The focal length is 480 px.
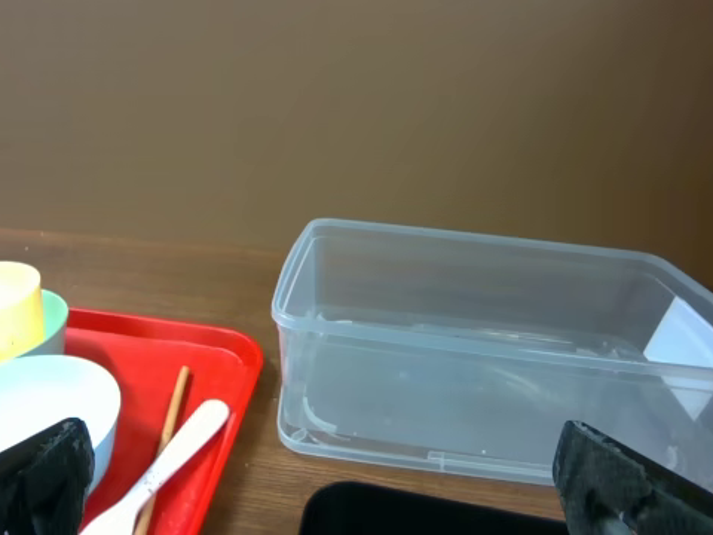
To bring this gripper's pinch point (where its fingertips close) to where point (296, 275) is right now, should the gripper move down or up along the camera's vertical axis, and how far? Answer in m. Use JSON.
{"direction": "up", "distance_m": 0.029}

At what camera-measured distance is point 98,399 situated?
0.979 feet

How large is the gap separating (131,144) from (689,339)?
598 mm

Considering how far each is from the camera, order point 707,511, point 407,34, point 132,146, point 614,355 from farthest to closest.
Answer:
1. point 132,146
2. point 407,34
3. point 614,355
4. point 707,511

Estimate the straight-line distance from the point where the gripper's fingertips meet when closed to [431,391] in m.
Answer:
0.229

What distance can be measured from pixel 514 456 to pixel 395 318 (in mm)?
181

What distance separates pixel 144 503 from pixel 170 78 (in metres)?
0.453

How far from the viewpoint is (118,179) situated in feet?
1.941

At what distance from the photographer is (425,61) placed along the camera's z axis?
0.524 m

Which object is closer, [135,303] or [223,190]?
[135,303]

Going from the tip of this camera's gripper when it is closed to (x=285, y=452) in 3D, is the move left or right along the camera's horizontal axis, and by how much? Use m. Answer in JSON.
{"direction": "left", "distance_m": 0.041}

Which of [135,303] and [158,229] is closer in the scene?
[135,303]

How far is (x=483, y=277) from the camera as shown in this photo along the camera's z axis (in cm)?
46.0

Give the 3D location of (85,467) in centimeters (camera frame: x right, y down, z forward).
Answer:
(-5.2, 3.9, 8.9)

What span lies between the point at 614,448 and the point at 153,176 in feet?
1.986

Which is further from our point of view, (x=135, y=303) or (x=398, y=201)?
(x=398, y=201)

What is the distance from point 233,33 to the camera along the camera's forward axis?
51.5 centimetres

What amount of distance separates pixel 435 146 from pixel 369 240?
0.606 ft

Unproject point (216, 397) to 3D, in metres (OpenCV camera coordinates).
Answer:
(-0.108, 0.100, 0.363)

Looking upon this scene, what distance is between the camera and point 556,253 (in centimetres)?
44.3

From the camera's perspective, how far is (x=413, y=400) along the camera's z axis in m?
0.319

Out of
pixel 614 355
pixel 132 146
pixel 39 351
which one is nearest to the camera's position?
pixel 39 351

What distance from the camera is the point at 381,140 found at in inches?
22.18

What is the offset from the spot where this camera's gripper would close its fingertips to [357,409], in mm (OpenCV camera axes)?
(7, 63, 237)

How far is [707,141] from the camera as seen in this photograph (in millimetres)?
554

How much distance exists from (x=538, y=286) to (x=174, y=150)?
43.8 cm

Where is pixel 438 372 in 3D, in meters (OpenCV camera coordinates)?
(0.050, 0.065, 0.301)
